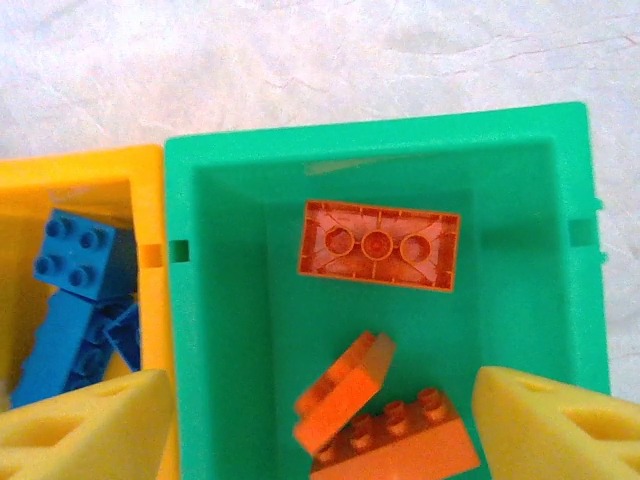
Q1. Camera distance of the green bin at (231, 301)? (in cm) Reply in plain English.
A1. The green bin at (231, 301) is at a depth of 13.9 cm.

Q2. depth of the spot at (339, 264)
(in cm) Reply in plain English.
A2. The spot at (339, 264) is at a depth of 16.5 cm.

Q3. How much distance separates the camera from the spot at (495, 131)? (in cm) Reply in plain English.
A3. Along the camera's viewing axis, the spot at (495, 131) is 10.5 cm out.

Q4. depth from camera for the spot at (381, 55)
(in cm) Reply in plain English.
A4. The spot at (381, 55) appears at a camera distance of 18.8 cm.

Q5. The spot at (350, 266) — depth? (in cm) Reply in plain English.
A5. From where the picture was taken, the spot at (350, 266) is about 16.5 cm away.

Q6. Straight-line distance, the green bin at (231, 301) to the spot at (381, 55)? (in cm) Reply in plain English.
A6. The distance separating the green bin at (231, 301) and the spot at (381, 55) is roughly 13.6 cm.

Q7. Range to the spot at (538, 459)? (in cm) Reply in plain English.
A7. Along the camera's viewing axis, the spot at (538, 459) is 6.8 cm out.

